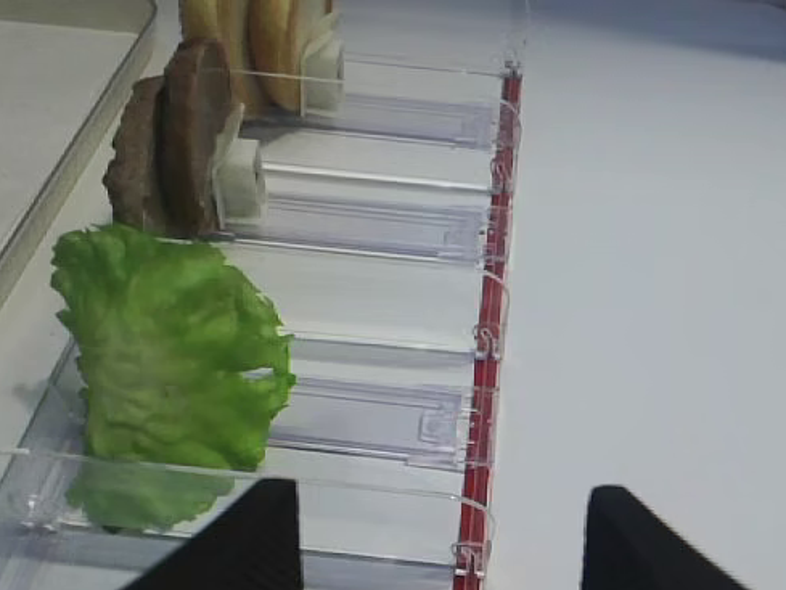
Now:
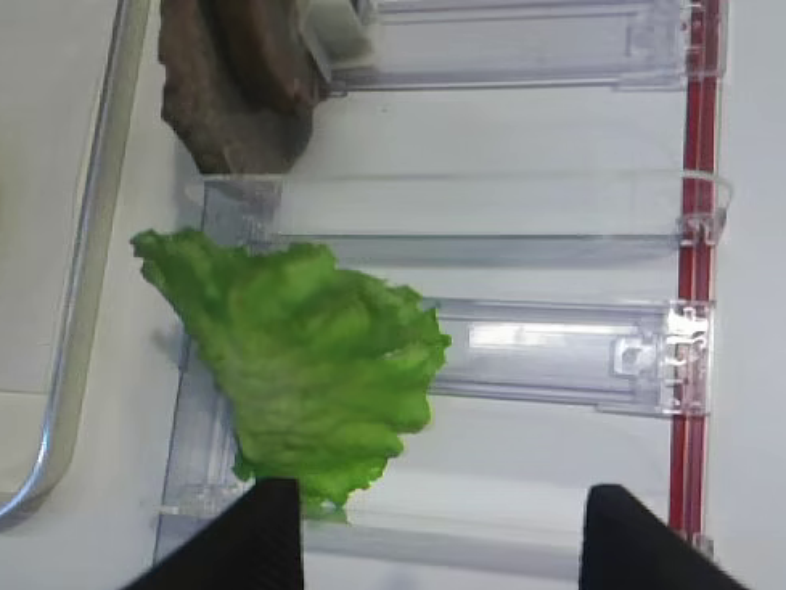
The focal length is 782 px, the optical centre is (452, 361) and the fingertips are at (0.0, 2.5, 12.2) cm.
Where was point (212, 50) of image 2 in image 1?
[152, 151]
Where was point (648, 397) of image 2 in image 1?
[446, 457]
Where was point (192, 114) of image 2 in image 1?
[127, 180]
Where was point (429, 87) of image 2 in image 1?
[297, 248]
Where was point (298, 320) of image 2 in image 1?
[182, 309]
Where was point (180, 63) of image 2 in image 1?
[129, 148]
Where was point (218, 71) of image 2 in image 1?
[152, 166]
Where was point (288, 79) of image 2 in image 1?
[199, 195]
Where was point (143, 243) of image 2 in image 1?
[69, 242]
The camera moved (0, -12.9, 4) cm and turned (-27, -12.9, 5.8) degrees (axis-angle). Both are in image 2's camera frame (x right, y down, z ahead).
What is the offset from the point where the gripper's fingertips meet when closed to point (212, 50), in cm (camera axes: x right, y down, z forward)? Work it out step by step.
In image 1: (152, 151)
Lens distortion: small
Without the rotation = (152, 151) rotated by (27, 12.9, -5.8) degrees = (247, -273)
Shift in y = -273 - 50 = -323 px
Pixels from centre = -273 - 361 = -634 px
Depth = (focal length * move down - pixels from centre * move ahead) / shift = (782 * (-12.9) - (-634) * 4) / (-323) = (-10087.8 - (-2536)) / (-323) = -7551.8 / (-323) = 23.4 cm
Right of the camera = (x - centre x) * depth / focal length = (212 - 452) * 23.4 / 782 = -7.2 cm
Down from the camera = (y - centre y) * depth / focal length = (50 - 361) * 23.4 / 782 = -9.3 cm
From the fingertips = (right, down, depth) - fingertips = (-7.2, -9.3, 23.4) - (0.0, 2.5, 12.2) = (-7.2, -11.8, 11.2) cm
Between the fingers? no
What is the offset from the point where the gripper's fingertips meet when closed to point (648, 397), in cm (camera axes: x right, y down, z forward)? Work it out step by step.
In image 1: (446, 457)
Lens distortion: small
Without the rotation = (446, 457) rotated by (27, 12.9, -5.8) degrees = (623, 63)
Shift in y = 63 - 397 = -334 px
Pixels from centre = 63 - 361 = -298 px
Depth = (focal length * move down - pixels from centre * move ahead) / shift = (782 * (-12.9) - (-298) * 4) / (-334) = (-10087.8 - (-1192)) / (-334) = -8895.8 / (-334) = 26.6 cm
Right of the camera = (x - centre x) * depth / focal length = (648 - 452) * 26.6 / 782 = 6.7 cm
Down from the camera = (y - centre y) * depth / focal length = (397 - 361) * 26.6 / 782 = 1.2 cm
From the fingertips = (right, down, depth) - fingertips = (6.7, 1.2, 26.6) - (0.0, 2.5, 12.2) = (6.7, -1.3, 14.4) cm
Between the fingers? no
